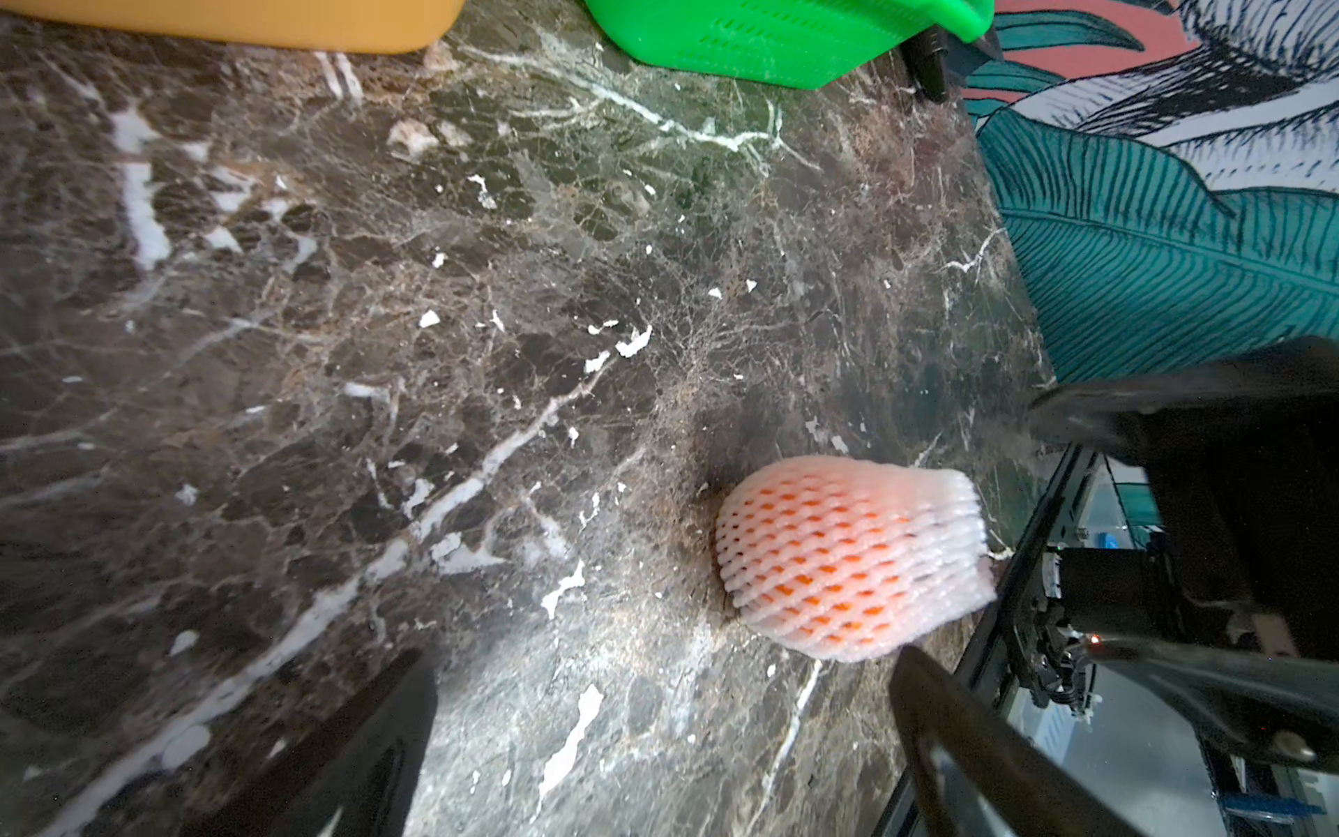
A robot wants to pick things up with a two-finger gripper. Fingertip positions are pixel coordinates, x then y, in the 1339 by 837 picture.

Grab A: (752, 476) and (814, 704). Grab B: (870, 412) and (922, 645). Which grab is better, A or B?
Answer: B

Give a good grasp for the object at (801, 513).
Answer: [[834, 424], [901, 672]]

